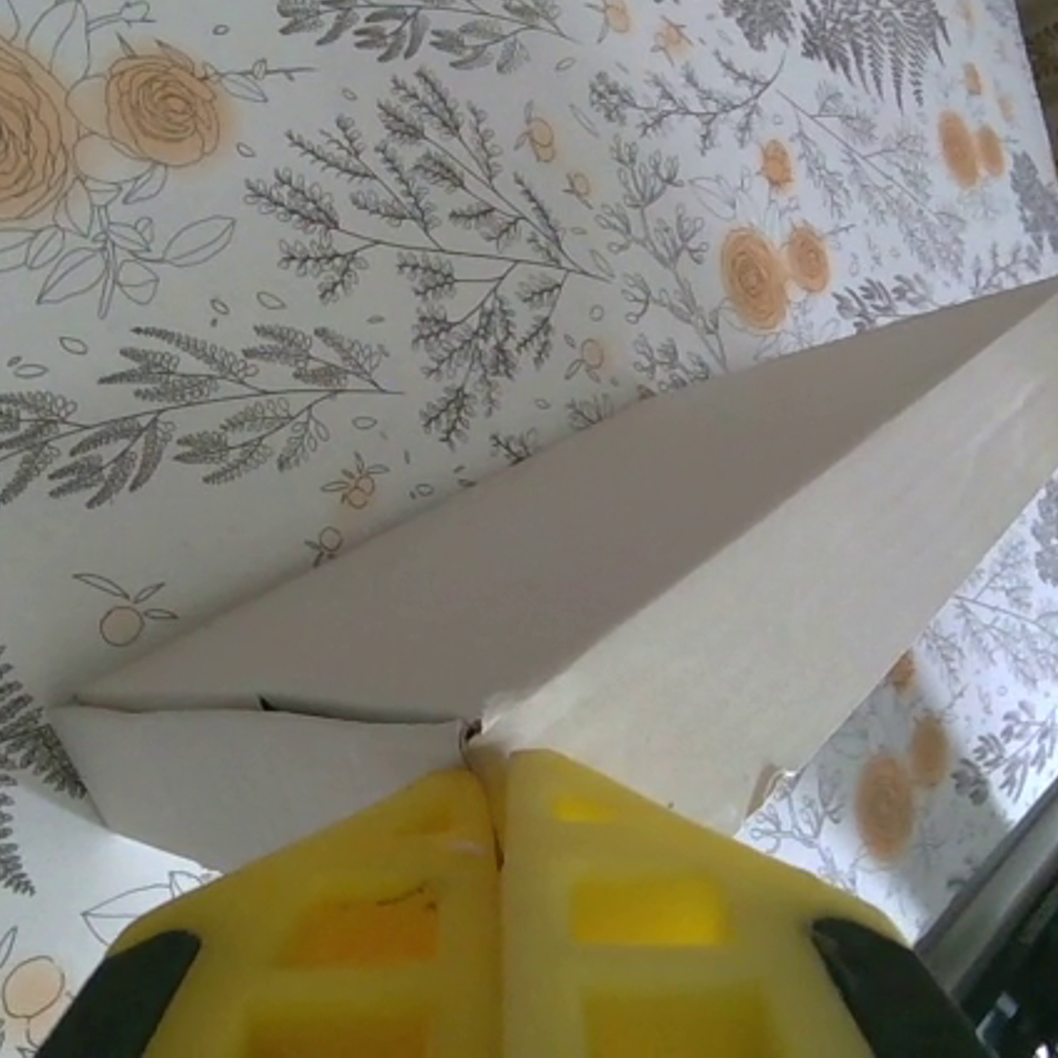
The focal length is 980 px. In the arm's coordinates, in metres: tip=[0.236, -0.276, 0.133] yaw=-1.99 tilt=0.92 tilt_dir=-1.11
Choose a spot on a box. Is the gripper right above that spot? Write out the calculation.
Box: at (727, 537)
Spot straight below the gripper: (287, 778)
Error right in the image: about 0.040 m
Error up in the image: about 0.030 m
Image right, in the arm's axes = (cos(yaw), sin(yaw)) = (cos(-1.99), sin(-1.99)) = (-0.407, -0.913)
Image up, in the arm's axes = (-sin(yaw), cos(yaw)) = (0.913, -0.407)
Move = error right * image right + error up * image up = 0.040 * (-0.407, -0.913) + 0.030 * (0.913, -0.407) = (0.011, -0.049) m
Goal = tip + move = (0.236, -0.276) + (0.011, -0.049) = (0.247, -0.325) m
Length of the move = sqrt(0.011^2 + (-0.049)^2) = 0.050 m
Lined up (within 0.02 m)? 0.050 >= 0.02, so no
